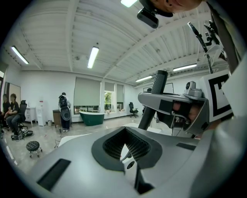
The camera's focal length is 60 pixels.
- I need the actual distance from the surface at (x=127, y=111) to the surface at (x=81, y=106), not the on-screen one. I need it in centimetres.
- about 341.9 cm
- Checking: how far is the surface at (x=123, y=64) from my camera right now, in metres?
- about 2.584 m
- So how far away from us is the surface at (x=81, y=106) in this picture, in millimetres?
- about 2896 mm
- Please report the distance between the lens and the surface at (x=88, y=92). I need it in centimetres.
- about 315.6 cm
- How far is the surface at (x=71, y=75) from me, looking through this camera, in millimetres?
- about 2497 mm
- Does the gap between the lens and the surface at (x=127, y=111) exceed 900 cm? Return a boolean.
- false
